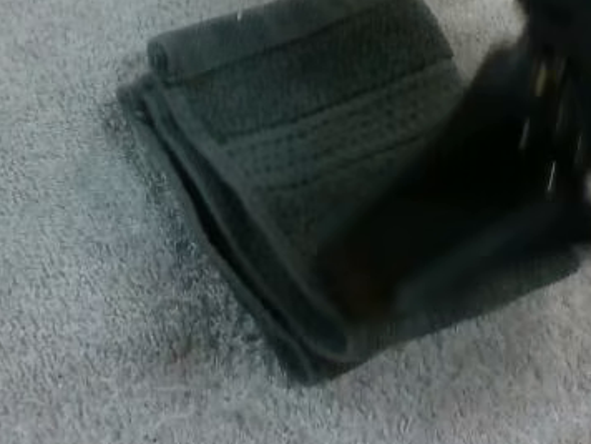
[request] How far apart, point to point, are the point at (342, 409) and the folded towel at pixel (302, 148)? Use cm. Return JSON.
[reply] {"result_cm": 10}
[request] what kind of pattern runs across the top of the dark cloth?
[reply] it has a woven band with a bumpy, dotted texture.
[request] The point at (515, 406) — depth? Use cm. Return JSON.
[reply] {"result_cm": 39}
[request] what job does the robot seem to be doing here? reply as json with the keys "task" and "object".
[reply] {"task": "folding or handling a cloth", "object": "dark towel"}
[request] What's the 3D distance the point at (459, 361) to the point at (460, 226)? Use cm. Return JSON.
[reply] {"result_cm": 11}
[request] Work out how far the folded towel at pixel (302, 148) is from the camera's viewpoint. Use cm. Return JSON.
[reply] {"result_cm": 39}
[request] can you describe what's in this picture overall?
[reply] a dark grey-green cloth, folded into layers, is lying on a pale, fuzzy surface. a dark, blurry gripper reaches in from the right and covers part of the cloth.
